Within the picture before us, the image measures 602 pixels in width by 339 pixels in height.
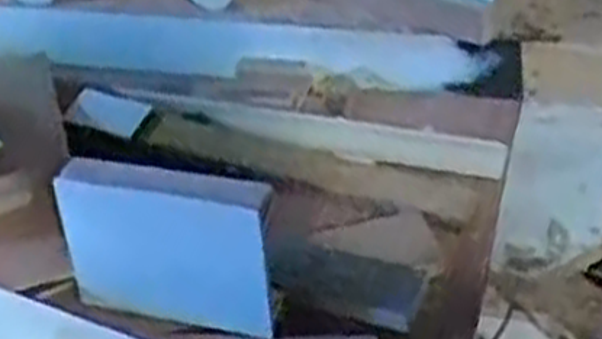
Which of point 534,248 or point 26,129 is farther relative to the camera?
point 26,129

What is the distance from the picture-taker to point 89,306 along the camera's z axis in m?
0.820

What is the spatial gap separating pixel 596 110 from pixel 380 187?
231 millimetres

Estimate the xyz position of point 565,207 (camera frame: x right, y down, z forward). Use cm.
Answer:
(21.2, 3.1, 88.4)

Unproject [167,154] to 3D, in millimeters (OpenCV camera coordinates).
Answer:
(-119, -14, 1010)

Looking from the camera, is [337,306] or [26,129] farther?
[26,129]

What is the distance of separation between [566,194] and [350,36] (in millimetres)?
314

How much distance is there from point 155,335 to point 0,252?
0.426 ft

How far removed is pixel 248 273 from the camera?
0.759m

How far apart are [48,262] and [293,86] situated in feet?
1.198

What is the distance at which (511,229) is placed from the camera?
2.948ft

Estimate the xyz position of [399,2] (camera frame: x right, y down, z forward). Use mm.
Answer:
(96, -163, 1076)

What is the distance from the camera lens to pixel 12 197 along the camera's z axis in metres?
0.859

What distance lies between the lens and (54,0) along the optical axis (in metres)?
1.192

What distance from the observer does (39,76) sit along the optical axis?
3.507 feet

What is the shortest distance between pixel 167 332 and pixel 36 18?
0.533 metres

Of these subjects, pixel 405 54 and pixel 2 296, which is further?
pixel 405 54

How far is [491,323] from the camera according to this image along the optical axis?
178.2 centimetres

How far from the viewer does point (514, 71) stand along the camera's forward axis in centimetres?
103.8

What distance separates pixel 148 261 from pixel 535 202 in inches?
12.86

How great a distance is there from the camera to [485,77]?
1.064 meters

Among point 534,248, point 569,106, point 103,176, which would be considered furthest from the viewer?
point 569,106

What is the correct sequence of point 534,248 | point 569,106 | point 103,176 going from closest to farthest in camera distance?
point 103,176 → point 534,248 → point 569,106
